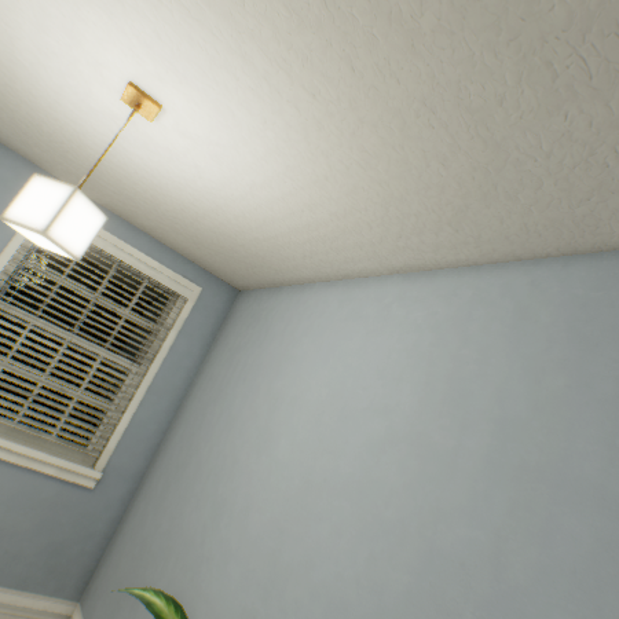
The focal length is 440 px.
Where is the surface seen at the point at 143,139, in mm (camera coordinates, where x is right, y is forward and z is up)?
(-784, 2007, 808)

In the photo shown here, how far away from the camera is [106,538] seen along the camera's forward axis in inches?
128

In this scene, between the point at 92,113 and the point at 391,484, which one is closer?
the point at 391,484

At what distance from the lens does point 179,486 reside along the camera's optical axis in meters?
2.89

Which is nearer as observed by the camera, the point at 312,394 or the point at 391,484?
the point at 391,484

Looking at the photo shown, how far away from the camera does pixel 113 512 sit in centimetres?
327

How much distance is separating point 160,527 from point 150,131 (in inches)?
91.2

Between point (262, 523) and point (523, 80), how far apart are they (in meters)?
2.01

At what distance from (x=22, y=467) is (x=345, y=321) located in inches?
92.6

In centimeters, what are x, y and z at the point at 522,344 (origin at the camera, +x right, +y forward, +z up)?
(72, 152, -11)

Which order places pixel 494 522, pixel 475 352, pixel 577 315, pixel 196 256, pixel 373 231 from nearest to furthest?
pixel 494 522 < pixel 577 315 < pixel 475 352 < pixel 373 231 < pixel 196 256

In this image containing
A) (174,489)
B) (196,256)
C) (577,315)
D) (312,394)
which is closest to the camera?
(577,315)

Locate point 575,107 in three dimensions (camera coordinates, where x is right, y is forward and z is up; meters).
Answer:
(0.63, 1.01, 0.48)

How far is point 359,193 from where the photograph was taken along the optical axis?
5.58ft

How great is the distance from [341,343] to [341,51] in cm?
147

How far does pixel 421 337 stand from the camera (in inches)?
74.6

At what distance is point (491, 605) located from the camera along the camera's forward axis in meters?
1.24

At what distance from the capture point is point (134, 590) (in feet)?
5.16

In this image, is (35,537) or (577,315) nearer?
(577,315)

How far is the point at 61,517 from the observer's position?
3.09 m

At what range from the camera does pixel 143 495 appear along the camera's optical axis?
322 centimetres

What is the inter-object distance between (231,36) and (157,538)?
275cm

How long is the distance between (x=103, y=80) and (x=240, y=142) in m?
0.61
